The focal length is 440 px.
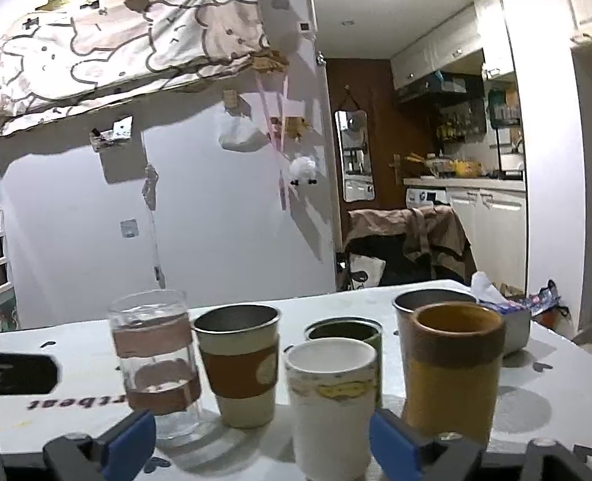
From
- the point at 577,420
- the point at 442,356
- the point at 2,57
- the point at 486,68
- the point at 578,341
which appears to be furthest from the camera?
the point at 486,68

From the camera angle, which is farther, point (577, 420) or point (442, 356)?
point (577, 420)

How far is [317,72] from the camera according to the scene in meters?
1.36

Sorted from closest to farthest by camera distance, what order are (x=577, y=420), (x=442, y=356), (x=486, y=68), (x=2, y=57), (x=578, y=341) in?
1. (x=442, y=356)
2. (x=577, y=420)
3. (x=2, y=57)
4. (x=578, y=341)
5. (x=486, y=68)

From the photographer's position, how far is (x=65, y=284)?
1330 millimetres

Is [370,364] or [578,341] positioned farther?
[578,341]

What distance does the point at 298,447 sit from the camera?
0.961 ft

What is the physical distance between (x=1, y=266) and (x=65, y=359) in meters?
0.92

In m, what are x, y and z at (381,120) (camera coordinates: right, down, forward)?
(0.725, -1.031, 3.574)

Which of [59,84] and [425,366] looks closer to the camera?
[425,366]

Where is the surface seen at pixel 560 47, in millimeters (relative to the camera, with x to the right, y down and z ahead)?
(1099, -849, 1441)

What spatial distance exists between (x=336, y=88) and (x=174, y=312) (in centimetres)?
344.1

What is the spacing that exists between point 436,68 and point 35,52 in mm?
2480

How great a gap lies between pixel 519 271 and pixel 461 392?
204.1 cm

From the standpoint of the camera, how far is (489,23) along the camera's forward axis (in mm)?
1945

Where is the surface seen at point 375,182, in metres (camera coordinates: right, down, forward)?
(0.665, -0.498, 3.610)

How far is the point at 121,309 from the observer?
37.9cm

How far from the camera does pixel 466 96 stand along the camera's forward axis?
2968 millimetres

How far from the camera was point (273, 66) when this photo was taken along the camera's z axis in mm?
1301

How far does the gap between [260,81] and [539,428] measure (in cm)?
125.3

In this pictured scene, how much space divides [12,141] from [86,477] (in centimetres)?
155.0

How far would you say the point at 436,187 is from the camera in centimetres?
296.5

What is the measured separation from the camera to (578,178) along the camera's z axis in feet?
4.93
